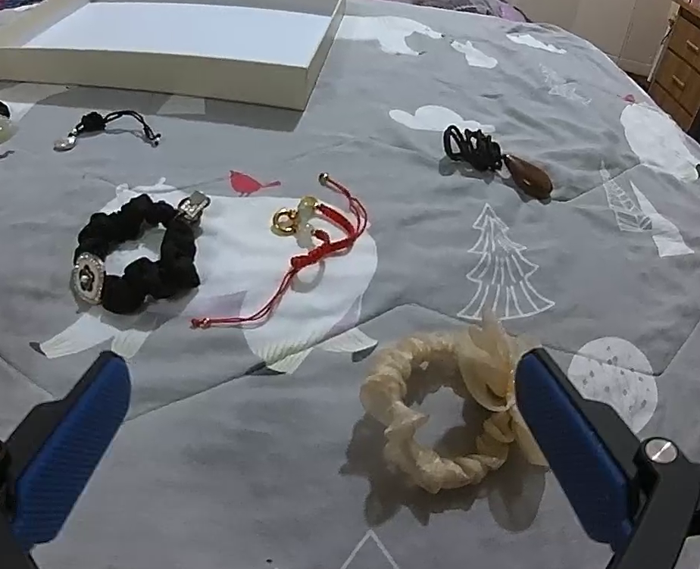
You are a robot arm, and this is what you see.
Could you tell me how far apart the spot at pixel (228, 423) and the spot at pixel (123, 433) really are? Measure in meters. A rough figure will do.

They're about 0.04m apart.

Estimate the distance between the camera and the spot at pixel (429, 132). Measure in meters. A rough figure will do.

It's 0.32m away.

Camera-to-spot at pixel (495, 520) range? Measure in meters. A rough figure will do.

0.16m from the camera.

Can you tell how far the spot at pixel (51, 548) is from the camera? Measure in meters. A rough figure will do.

Looks like 0.12m.

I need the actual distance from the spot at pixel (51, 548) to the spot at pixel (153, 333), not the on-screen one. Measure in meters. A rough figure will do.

I'd say 0.10m.

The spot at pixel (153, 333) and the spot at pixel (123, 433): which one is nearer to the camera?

Closer: the spot at pixel (123, 433)

